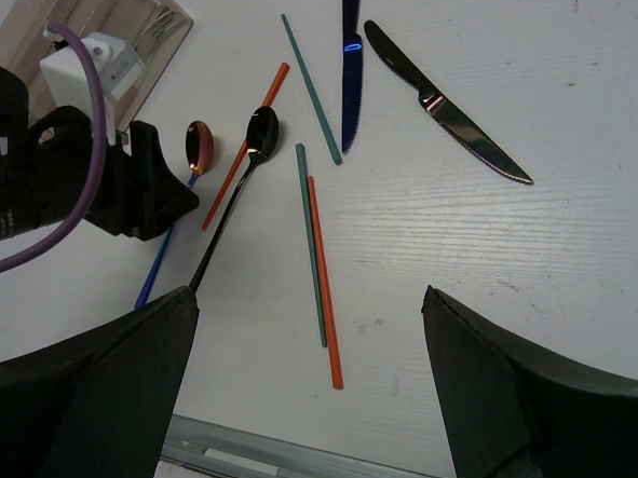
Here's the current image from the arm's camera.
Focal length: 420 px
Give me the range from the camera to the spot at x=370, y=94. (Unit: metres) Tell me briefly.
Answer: The estimated depth of the spot at x=370, y=94 from the camera is 0.38 m.
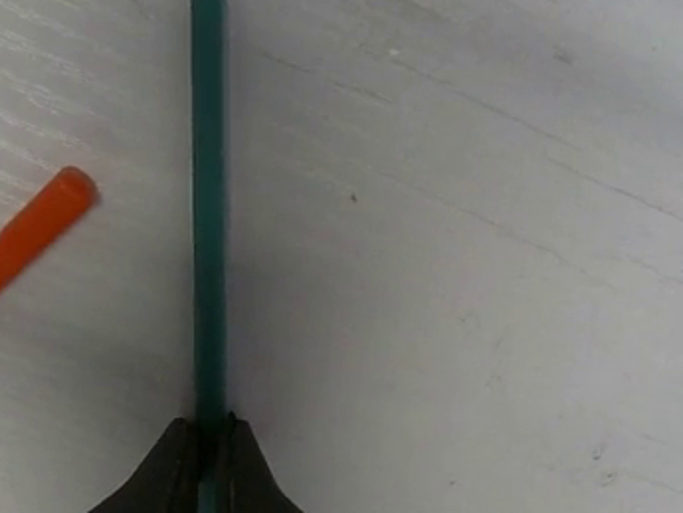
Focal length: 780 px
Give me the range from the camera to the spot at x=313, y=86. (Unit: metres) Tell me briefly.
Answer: The estimated depth of the spot at x=313, y=86 from the camera is 0.12 m.
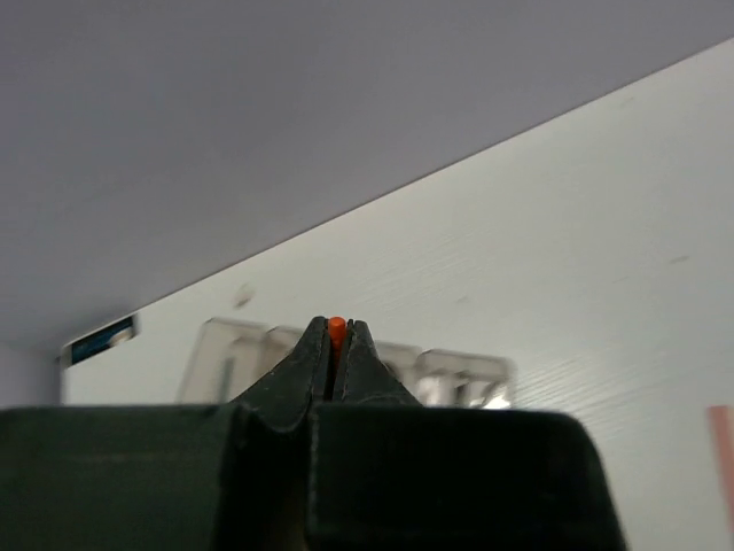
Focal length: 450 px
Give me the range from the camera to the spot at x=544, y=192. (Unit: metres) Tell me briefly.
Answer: The estimated depth of the spot at x=544, y=192 from the camera is 0.50 m.
